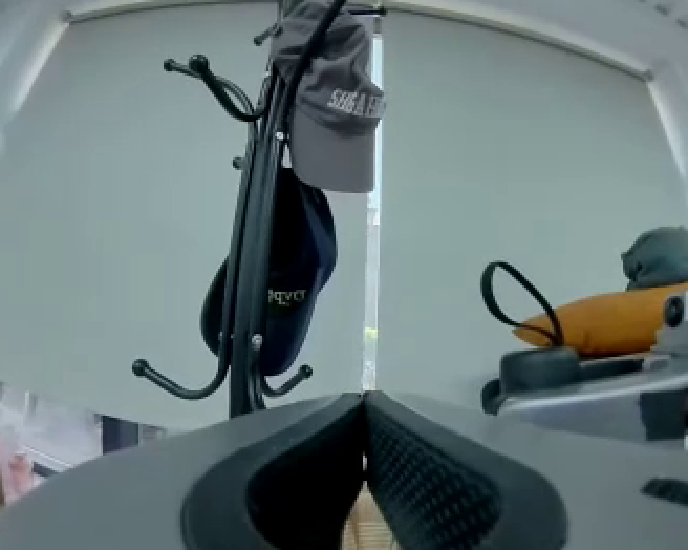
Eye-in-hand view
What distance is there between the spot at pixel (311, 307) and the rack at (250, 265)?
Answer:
8.5 cm.
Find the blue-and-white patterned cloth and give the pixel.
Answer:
I don't see any blue-and-white patterned cloth in this image.
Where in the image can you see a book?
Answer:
I don't see a book.
